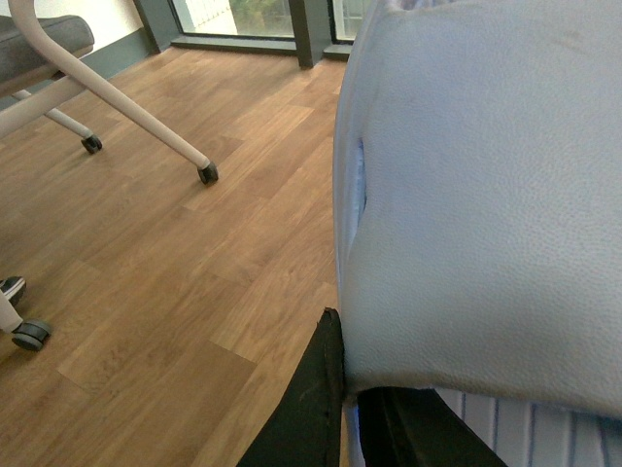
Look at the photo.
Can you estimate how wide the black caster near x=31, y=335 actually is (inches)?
2.1
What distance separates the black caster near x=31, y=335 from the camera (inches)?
28.1
